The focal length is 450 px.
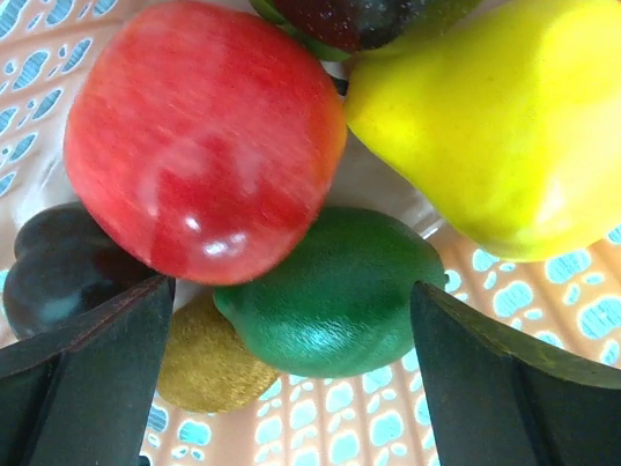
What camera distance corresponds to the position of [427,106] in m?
0.13

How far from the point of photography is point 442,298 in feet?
0.40

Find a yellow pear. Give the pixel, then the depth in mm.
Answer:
(516, 118), 121 mm

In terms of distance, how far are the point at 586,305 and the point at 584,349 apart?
1.5cm

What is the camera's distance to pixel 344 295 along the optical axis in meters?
0.15

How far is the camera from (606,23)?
11.6 cm

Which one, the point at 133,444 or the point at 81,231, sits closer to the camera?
the point at 133,444

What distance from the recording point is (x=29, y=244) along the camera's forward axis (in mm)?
145

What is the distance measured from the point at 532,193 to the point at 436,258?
5.1cm

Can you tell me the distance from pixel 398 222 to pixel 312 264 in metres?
0.04

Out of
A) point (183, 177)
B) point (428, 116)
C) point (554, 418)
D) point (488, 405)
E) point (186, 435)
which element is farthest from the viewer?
point (186, 435)

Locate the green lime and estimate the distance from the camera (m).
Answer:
(331, 297), 0.147 m

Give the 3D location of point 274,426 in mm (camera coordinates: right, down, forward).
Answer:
(-16, 89, 206)

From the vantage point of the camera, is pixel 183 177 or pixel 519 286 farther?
pixel 519 286

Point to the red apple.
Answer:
(204,141)

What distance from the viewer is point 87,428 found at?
87 millimetres

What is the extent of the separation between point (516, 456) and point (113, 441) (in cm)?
8.3

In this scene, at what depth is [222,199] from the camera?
0.11m

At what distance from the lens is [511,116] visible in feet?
0.40

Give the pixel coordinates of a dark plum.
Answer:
[59, 268]

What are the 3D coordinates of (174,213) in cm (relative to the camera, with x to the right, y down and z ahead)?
(-3.4, -0.5, 11.2)
